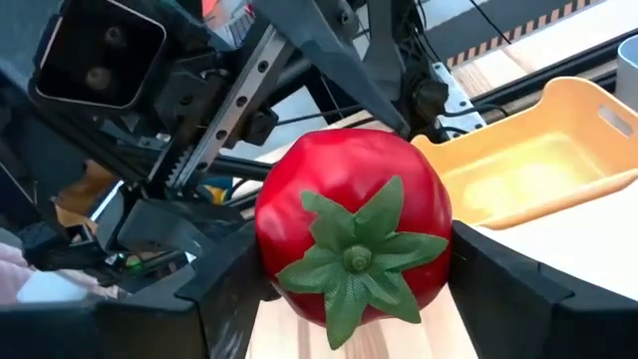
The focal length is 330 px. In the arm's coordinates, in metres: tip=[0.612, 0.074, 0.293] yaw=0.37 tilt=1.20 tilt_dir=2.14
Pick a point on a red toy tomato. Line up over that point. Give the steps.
Red toy tomato: at (351, 224)
Going straight down, the gripper lands at: (354, 236)
Offset right in the image ~ 0.008 m
Offset up in the image ~ -0.014 m, ignoring height (the point only appears above the landing spot because of the viewpoint)
Image right, in the arm's axes = (cos(yaw), sin(yaw)) = (cos(0.37), sin(0.37)) = (0.932, 0.362)
Image up, in the arm's axes = (-sin(yaw), cos(yaw)) = (-0.362, 0.932)
Move = offset right * image right + offset up * image up = 0.008 * (0.932, 0.362) + (-0.014) * (-0.362, 0.932) = (0.013, -0.010) m
New position = tip + move = (0.612, 0.074) + (0.013, -0.010) = (0.625, 0.064) m
Distance to move = sqrt(0.013**2 + (-0.010)**2) = 0.016 m
Lined up before moving (within 0.02 m)? 0.016 < 0.02, so yes
